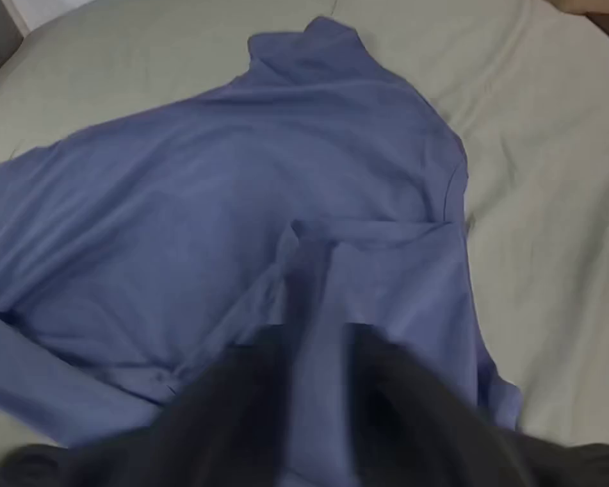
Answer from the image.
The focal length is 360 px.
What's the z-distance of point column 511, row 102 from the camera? ~32.5 cm
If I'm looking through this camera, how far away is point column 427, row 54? ~38.6 cm
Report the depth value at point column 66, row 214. ~33.4 cm
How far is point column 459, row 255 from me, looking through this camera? ~24.1 cm
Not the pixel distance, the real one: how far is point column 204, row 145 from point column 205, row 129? ~2.4 cm
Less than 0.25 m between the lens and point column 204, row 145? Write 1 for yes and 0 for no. 0
